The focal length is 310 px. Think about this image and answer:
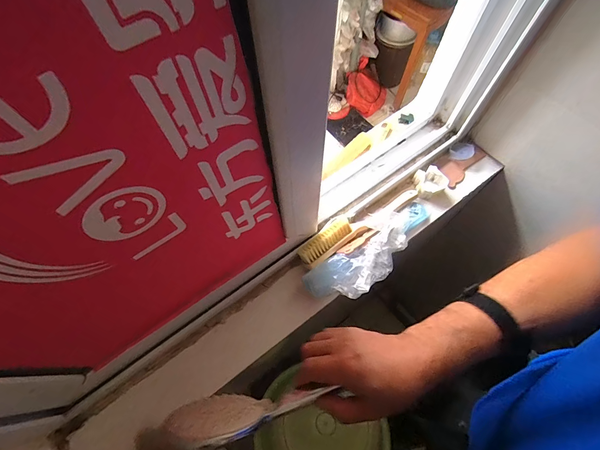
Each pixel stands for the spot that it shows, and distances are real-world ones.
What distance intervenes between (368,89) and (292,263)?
1817 millimetres

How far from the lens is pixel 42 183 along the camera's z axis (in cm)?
17.1

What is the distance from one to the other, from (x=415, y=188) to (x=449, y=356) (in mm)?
327

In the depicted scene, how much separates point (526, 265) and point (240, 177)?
1.099 ft

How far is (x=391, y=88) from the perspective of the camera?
2180 millimetres

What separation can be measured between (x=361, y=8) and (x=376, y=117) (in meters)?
0.633

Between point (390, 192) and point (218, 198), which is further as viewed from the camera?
point (390, 192)

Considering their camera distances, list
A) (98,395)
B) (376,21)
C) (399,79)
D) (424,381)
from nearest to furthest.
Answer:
(424,381), (98,395), (376,21), (399,79)

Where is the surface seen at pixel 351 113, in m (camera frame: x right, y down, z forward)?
(0.333, -0.717, 1.982)

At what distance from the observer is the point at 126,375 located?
44.5cm

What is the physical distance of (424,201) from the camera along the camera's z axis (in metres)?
0.577

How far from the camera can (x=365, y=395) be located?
321mm

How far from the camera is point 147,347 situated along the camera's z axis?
17.76 inches

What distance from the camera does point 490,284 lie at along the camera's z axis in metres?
0.358

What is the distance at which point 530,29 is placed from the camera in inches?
16.48

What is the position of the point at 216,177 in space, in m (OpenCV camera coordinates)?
(-0.071, -0.040, 0.262)

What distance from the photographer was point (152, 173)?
215 millimetres

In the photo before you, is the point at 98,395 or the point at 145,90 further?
the point at 98,395

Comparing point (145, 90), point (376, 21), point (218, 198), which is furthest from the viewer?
point (376, 21)

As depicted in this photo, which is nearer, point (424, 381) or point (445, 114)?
point (424, 381)

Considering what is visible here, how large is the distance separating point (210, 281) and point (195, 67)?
340 millimetres

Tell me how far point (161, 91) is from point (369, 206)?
43.7 cm

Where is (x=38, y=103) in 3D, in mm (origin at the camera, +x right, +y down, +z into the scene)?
(-120, -56, 142)
